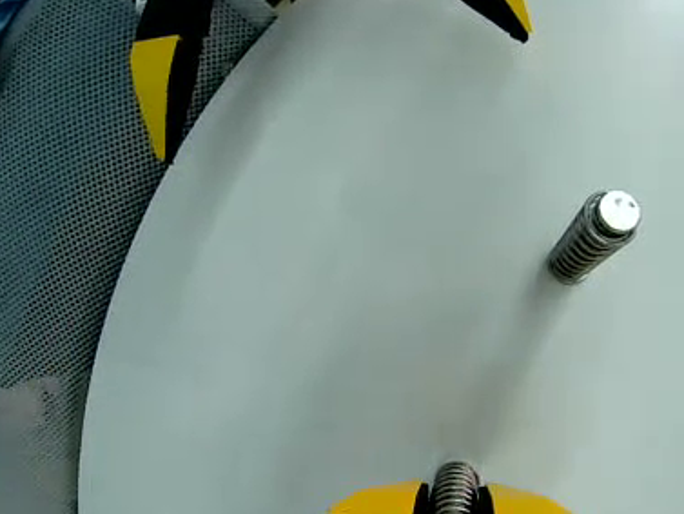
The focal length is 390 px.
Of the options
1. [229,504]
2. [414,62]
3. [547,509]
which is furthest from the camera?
[414,62]

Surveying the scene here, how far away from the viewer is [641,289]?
0.12 meters

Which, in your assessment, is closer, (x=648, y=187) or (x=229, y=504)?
(x=648, y=187)

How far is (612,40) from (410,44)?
111mm

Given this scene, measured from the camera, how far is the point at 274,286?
166 millimetres

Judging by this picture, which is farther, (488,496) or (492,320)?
(492,320)

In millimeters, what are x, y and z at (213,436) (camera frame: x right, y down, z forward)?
(-65, 80, 160)

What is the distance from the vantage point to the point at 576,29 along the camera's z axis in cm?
15.5

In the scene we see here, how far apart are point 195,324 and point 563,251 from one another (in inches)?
6.40

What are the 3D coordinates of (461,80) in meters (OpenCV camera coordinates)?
(0.052, -0.086, 0.165)

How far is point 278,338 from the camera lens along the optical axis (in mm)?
160

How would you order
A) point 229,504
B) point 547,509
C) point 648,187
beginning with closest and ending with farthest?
point 547,509 < point 648,187 < point 229,504

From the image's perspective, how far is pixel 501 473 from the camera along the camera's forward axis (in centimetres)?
11.8

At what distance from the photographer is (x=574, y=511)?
104mm

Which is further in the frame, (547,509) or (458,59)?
(458,59)

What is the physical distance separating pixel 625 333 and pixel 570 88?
117 millimetres

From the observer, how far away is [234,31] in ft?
0.74

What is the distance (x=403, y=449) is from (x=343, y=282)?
0.07 metres

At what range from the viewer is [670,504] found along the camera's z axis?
0.289 ft

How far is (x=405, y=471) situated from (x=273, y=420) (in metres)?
0.06

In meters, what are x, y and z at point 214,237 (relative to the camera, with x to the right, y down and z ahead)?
(-0.063, -0.011, 0.184)

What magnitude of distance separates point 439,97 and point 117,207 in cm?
21.1

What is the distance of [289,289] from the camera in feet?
0.54
